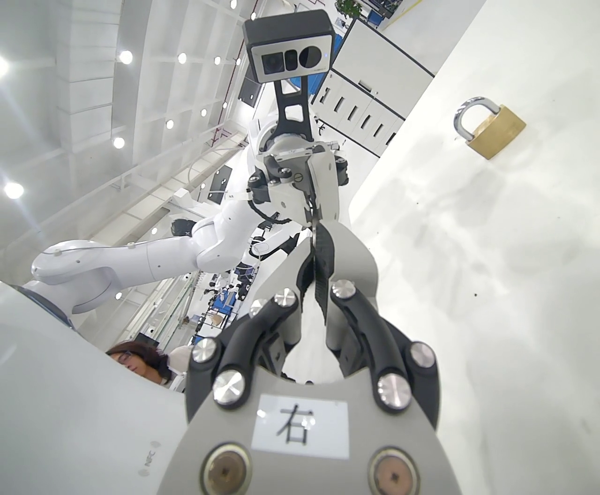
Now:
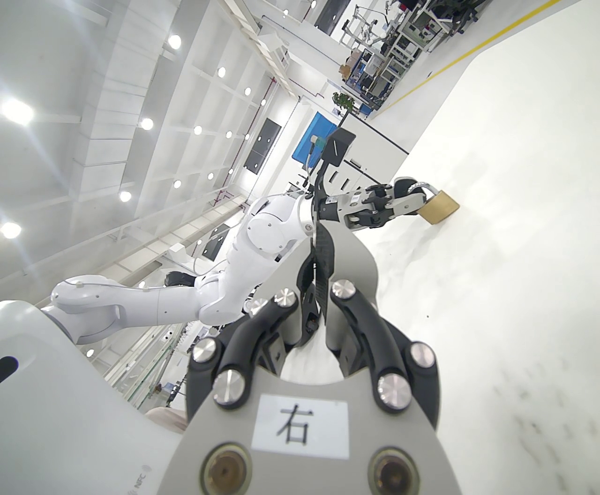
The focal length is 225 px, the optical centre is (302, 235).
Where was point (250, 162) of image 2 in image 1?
[244, 93]
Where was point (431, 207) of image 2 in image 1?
[490, 131]
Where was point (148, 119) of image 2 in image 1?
[127, 51]
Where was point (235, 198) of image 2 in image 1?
[233, 137]
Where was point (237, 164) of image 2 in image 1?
[231, 96]
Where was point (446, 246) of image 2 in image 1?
[508, 193]
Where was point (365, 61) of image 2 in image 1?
out of view
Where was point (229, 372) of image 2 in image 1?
on the gripper
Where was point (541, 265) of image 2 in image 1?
out of view
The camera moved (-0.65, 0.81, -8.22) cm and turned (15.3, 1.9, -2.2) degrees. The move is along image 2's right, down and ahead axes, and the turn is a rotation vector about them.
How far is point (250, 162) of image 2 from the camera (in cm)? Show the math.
In image 1: (244, 93)
Lens distortion: small
Without the rotation = (244, 93) rotated by (-15.3, -1.9, 2.2) degrees = (247, 164)
Shift in x = 247 − 250 = -3 px, too small to triangulate
Estimated depth ≈ 613.2 cm
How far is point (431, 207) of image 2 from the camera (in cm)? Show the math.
In image 1: (490, 131)
Lens distortion: too large to triangulate
Estimated depth ≈ 30.7 cm
